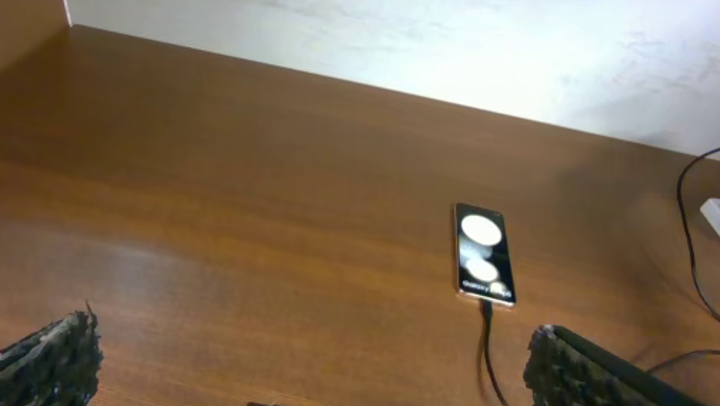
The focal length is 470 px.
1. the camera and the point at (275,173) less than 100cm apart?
Yes.
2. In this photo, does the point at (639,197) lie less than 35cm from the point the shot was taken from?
No.
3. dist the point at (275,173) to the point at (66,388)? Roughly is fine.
The point at (66,388) lies at a distance from the point at (275,173) of about 59cm.
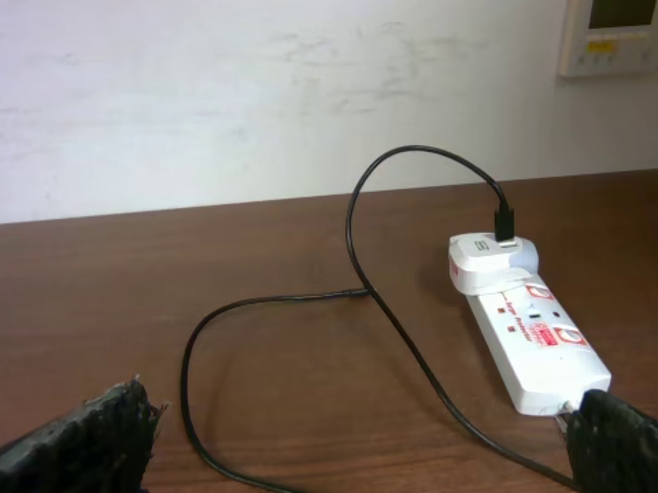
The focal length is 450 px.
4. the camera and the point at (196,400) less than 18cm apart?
No.
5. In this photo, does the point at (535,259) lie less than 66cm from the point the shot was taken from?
Yes.
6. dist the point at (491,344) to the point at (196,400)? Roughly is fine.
The point at (196,400) lies at a distance from the point at (491,344) of about 22cm.
